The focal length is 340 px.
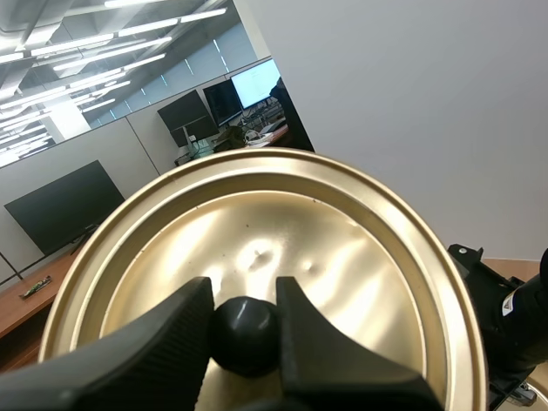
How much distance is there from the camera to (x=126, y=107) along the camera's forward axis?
14.447ft

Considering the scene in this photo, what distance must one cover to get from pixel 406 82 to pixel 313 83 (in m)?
0.18

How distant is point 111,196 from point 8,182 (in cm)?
67.1

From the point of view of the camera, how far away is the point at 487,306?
1.042 ft

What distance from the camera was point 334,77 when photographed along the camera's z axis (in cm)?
61.4

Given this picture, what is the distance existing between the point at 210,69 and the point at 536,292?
5009mm

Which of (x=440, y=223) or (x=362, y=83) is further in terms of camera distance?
(x=440, y=223)

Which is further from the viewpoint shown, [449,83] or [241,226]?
[449,83]

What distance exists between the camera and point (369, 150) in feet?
2.17

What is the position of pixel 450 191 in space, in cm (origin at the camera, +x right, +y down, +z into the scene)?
(32.3, -2.6, 61.0)

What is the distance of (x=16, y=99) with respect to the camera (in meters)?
3.52

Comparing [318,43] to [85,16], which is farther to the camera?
[85,16]

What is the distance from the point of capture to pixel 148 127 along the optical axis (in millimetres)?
3279

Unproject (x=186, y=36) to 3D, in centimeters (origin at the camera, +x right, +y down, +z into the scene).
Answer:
(-119.0, -229.8, 458.2)

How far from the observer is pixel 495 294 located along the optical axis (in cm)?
32.0

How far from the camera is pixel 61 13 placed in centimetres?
339.2

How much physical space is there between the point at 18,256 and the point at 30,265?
9.3 cm
